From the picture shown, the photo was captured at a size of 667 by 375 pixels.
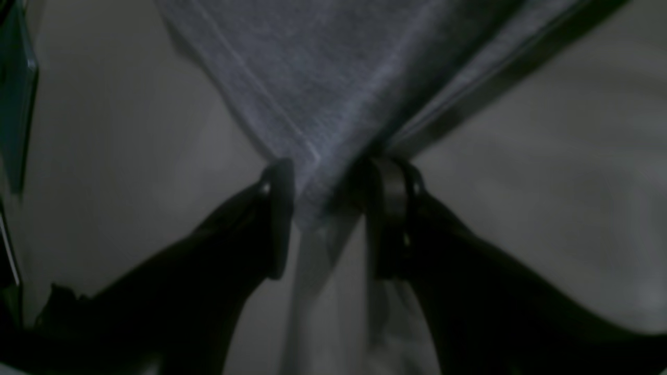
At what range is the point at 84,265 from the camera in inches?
10.20

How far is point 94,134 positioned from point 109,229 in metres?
0.074

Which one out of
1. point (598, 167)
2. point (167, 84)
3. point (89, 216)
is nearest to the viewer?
point (598, 167)

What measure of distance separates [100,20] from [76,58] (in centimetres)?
4.8

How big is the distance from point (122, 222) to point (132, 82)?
103mm

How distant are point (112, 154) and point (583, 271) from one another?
27.0cm

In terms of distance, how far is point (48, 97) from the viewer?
24.9 centimetres

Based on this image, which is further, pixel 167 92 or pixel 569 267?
pixel 167 92

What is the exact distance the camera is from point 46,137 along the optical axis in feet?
0.864

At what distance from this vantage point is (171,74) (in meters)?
0.158

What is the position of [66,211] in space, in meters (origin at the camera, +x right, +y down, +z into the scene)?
(-0.257, 0.020, 0.263)

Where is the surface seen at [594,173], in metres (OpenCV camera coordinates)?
(0.073, -0.005, 0.080)

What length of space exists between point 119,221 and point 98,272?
0.074m

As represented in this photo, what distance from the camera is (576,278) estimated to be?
3.32 inches

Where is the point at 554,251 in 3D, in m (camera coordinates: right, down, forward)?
(0.066, 0.019, 0.086)

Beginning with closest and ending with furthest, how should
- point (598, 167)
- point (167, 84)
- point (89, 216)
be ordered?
1. point (598, 167)
2. point (167, 84)
3. point (89, 216)

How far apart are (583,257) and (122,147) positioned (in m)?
0.255

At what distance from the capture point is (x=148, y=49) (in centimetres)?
16.6

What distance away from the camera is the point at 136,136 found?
18.5 centimetres

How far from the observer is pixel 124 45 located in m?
0.178

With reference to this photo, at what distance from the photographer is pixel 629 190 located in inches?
3.01

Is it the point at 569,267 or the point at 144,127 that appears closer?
the point at 569,267
